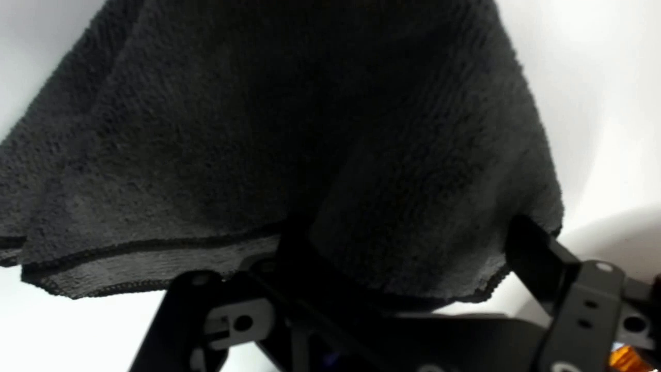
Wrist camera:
Could you check if the spot at (437, 25) is closer to the camera than 20 centimetres? (Y/N) Y
Not the pixel distance, the real one: how far is the spot at (605, 318) from the spot at (437, 25)? Roughly is fine. Spell it out. eight centimetres
Tell me the distance from the viewpoint to the spot at (605, 318). Roughly is fine. Spell it out. nine centimetres
Given the spot at (200, 264) and the spot at (129, 351), return the one farther from the camera. the spot at (129, 351)
